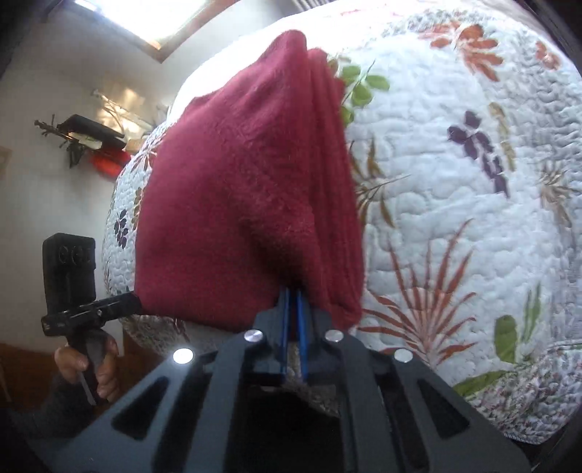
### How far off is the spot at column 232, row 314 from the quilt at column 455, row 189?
Just about 18.9 centimeters.

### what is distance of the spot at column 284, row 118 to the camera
It's roughly 12.6 centimeters from the lens.

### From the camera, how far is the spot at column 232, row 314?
It's 15.0 centimeters away.

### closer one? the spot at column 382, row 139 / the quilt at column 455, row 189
Pretty sure it's the quilt at column 455, row 189.

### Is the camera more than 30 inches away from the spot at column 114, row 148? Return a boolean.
True

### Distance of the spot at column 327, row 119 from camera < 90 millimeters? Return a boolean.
False

